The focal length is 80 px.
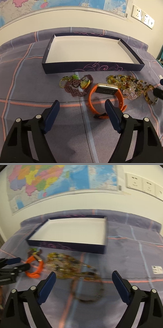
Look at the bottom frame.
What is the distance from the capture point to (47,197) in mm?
372

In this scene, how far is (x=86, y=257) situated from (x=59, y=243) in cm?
8.3

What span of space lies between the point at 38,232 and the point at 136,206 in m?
0.50

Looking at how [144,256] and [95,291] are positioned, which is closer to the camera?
[95,291]

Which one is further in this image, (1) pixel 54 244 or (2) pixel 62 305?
(1) pixel 54 244

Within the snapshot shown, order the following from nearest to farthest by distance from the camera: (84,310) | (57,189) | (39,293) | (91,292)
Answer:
(39,293), (84,310), (91,292), (57,189)

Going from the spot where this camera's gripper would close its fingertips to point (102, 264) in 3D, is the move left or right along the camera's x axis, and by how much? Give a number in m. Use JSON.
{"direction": "right", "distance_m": 0.044}

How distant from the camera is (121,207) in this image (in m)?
0.32

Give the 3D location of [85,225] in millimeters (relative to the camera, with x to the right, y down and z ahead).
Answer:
(18, -90, 314)

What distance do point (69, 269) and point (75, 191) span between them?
1.228ft

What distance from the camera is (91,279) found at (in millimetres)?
146

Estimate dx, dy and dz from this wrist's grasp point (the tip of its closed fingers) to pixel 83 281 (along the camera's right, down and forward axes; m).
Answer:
(0.000, 0.026, 0.018)

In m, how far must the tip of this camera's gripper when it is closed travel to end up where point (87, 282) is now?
0.03

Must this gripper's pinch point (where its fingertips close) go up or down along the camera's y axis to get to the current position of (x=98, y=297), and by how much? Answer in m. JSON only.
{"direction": "down", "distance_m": 0.047}

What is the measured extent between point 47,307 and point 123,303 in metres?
0.15

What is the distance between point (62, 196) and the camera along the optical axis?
358 mm

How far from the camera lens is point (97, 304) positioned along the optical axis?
0.10 m

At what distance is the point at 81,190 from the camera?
317 mm

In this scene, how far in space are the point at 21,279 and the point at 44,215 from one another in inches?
16.35

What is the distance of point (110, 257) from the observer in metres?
0.18

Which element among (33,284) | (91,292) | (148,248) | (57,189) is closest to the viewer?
(91,292)

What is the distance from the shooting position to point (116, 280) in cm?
8.9

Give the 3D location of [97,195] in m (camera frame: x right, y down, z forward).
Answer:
(0.076, -0.256, 0.316)

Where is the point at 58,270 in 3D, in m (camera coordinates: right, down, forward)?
(-0.050, 0.050, 0.156)

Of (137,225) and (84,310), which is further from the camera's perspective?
(137,225)

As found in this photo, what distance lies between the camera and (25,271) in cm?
16.0

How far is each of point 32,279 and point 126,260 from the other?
0.24 metres
